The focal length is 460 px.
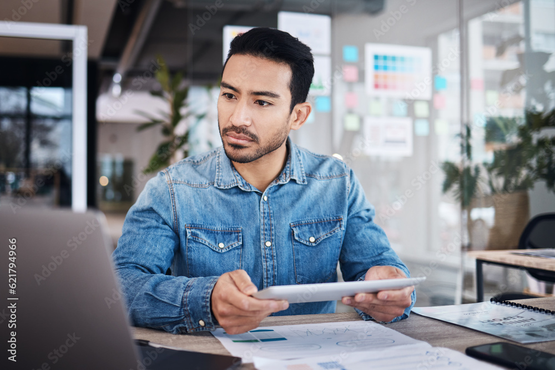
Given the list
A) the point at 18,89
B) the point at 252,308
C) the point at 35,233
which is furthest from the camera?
the point at 18,89

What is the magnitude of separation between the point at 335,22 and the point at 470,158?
5.30 feet

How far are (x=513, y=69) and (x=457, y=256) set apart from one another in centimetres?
160

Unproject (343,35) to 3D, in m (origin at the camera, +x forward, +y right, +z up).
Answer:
(3.92, 0.57, 1.28)

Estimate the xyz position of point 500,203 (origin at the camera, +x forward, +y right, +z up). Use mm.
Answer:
(3705, 1807, -153)

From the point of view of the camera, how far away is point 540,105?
3.66 meters

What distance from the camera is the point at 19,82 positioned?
20.9ft

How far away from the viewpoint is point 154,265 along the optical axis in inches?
46.3

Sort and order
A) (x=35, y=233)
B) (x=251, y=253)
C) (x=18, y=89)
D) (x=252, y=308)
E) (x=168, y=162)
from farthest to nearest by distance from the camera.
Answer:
(x=18, y=89) > (x=168, y=162) > (x=251, y=253) > (x=252, y=308) > (x=35, y=233)

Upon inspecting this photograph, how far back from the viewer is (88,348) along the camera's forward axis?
540 mm

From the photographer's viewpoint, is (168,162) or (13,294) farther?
(168,162)

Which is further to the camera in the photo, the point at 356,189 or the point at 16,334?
the point at 356,189

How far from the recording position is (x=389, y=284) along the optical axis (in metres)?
0.86

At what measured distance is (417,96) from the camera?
3906 millimetres

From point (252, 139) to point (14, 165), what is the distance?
555 cm

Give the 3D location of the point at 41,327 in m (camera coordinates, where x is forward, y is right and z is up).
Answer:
(0.54, -0.28, -0.17)

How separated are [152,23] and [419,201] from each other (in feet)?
16.4

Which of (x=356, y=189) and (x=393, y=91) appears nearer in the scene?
(x=356, y=189)

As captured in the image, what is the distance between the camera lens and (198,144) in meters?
5.59

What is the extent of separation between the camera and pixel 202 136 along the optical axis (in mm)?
6520

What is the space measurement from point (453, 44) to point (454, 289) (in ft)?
6.82

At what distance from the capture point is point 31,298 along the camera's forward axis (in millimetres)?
532

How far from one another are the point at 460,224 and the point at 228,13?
2828 mm
